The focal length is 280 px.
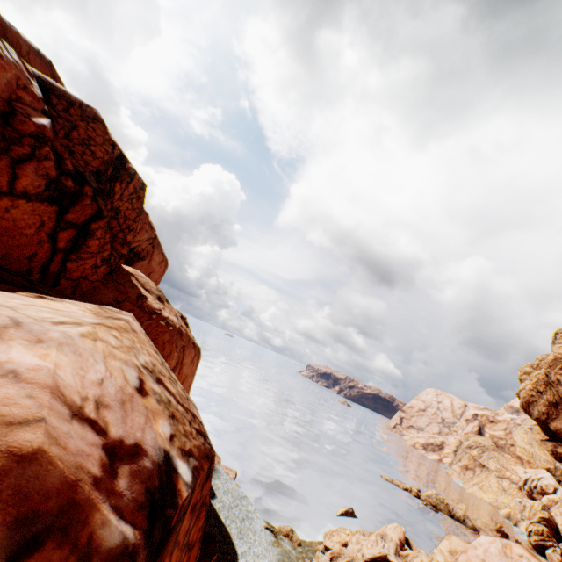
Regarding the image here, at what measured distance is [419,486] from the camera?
64688 mm

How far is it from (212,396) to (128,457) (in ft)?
223

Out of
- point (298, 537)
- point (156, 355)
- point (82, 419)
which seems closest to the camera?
point (82, 419)

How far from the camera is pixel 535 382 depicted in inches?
1754

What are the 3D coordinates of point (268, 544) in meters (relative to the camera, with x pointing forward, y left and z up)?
(24.58, 1.11, -23.08)

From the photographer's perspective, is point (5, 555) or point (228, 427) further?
point (228, 427)

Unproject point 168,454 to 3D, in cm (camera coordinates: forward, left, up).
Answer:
(485, 195, -299)

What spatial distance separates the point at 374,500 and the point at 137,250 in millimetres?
52448

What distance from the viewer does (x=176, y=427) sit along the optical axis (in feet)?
18.7

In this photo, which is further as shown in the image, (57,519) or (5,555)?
(57,519)

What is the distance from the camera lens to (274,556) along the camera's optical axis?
2348cm

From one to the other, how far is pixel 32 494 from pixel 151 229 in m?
32.0

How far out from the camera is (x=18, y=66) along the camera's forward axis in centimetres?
934

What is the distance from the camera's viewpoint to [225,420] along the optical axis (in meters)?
53.8

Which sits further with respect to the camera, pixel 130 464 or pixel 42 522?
pixel 130 464

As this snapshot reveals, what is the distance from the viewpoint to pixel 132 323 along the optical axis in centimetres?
766

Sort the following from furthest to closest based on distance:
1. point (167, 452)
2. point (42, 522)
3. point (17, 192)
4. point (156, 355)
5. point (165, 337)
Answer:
point (165, 337) → point (17, 192) → point (156, 355) → point (167, 452) → point (42, 522)

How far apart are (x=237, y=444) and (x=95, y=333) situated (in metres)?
46.9

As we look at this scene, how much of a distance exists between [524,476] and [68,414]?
108852mm

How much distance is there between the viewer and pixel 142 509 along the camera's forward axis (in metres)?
3.61

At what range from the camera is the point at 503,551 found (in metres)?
19.0

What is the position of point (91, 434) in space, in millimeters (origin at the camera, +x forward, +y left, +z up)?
(3723, 2507, -2030)

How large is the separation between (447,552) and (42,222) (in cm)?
3559
